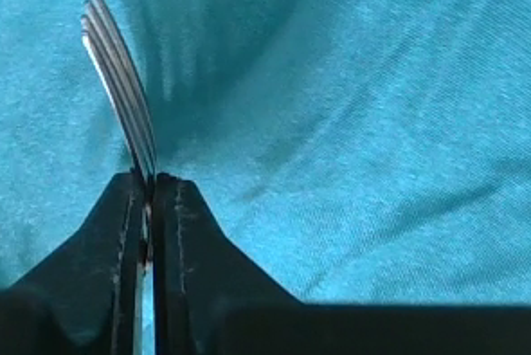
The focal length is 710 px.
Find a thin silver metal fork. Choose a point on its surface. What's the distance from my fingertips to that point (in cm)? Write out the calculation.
Where the fingertips would meet: at (156, 192), depth ~ 14.9 cm
Thin silver metal fork: at (117, 83), depth ~ 14.3 cm
Forward = object depth - fingertip depth = 14.3 - 14.9 = -0.6 cm
Right of the fingertips ~ -0.8 cm
Down from the fingertips ~ -2.3 cm
Straight-line distance = sqrt(forward**2 + right**2 + down**2) = sqrt((-0.6)**2 + (-0.8)**2 + (-2.3)**2) = 2.5 cm
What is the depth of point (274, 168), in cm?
15.9
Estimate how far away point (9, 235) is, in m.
0.176
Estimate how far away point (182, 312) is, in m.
0.081
